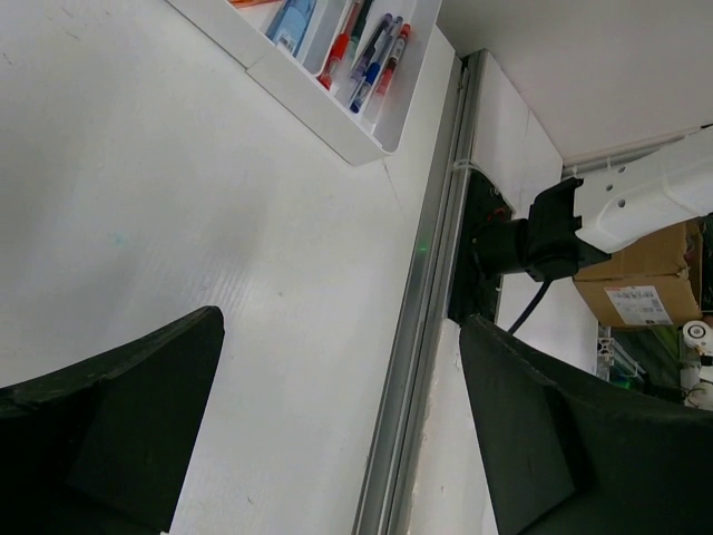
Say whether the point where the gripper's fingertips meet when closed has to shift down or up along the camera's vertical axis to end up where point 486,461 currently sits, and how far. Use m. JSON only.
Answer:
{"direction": "down", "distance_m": 0.035}

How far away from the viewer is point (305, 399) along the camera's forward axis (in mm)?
343

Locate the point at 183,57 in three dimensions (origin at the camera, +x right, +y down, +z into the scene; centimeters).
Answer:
(-11.9, -14.7, 29.7)

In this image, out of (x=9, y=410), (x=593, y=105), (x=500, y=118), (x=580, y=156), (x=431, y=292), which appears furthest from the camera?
(x=580, y=156)

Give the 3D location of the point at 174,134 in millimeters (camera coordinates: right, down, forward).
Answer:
(-121, -91, 288)

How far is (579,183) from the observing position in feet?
1.394

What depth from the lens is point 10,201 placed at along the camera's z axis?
22.3cm

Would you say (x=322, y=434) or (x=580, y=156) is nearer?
(x=322, y=434)

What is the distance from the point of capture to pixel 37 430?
6.5 centimetres

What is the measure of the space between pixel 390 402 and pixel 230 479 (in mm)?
169

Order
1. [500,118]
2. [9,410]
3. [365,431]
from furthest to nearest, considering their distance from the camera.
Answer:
[500,118] → [365,431] → [9,410]

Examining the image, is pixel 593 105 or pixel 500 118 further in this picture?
pixel 593 105

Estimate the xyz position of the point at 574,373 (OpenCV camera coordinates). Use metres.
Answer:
(0.045, 0.021, 0.091)

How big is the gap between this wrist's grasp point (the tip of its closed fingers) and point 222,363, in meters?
0.176

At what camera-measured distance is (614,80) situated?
0.610 metres

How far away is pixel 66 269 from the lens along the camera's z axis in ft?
0.780

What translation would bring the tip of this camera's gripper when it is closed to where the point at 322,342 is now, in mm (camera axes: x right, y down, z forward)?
(-22, 42, 211)

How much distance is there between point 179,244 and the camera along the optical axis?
284 millimetres

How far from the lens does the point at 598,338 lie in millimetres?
840

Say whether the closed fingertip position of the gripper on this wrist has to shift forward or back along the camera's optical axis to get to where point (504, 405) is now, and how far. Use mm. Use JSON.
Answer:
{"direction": "back", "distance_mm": 45}

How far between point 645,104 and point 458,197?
1.163ft

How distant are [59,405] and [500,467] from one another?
0.313 ft

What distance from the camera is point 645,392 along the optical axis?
0.944 m

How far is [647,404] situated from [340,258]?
1.050ft

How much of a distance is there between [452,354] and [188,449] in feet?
1.278

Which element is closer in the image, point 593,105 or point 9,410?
point 9,410

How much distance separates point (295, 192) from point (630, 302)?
2.177 ft
